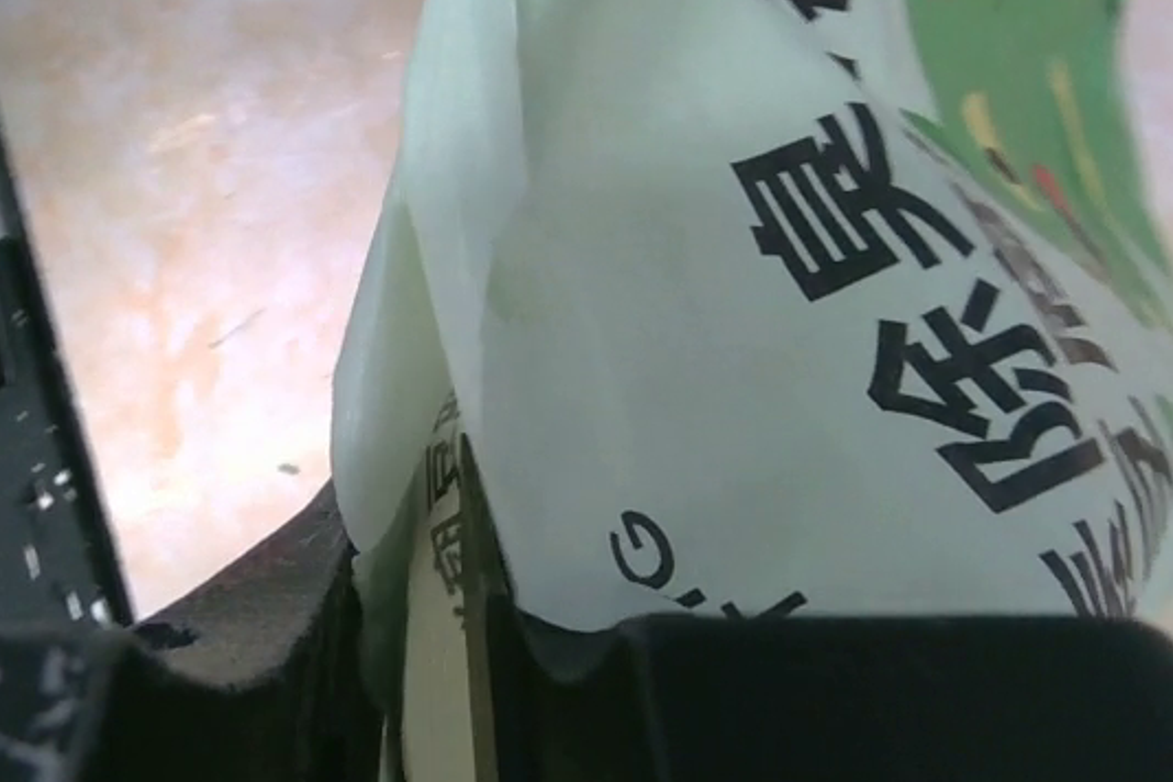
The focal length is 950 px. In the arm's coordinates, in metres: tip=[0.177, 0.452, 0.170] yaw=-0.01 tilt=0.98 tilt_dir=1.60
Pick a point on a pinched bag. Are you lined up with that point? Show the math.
Pinched bag: pixel (844, 227)
Going straight down, the gripper lands at: (470, 439)
Gap right in the picture: about 0.050 m
Gap up in the picture: about 0.026 m
Picture right, in the arm's axes = (cos(yaw), sin(yaw)) = (cos(-0.01), sin(-0.01)) = (1.000, -0.010)
Picture up, in the arm's axes = (-sin(yaw), cos(yaw)) = (0.010, 1.000)
Move = gap right * picture right + gap up * picture up = 0.050 * (1.000, -0.010) + 0.026 * (0.010, 1.000) = (0.050, 0.025) m
Target = tip + move = (0.177, 0.452) + (0.050, 0.025) = (0.227, 0.477) m
Distance to move = sqrt(0.050^2 + 0.025^2) = 0.056 m
Lined up (within 0.02 m)? 0.056 >= 0.02, so no
